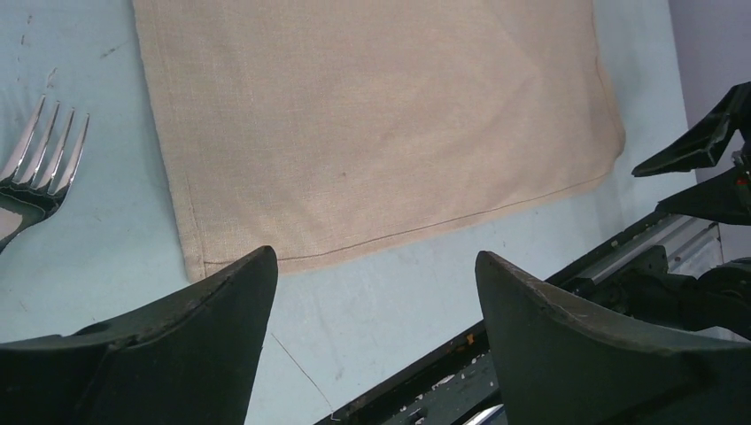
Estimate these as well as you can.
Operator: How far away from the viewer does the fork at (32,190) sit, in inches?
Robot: 7.4 inches
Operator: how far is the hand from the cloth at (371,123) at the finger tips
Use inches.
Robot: 6.7 inches
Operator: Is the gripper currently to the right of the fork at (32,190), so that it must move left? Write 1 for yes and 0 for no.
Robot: 1
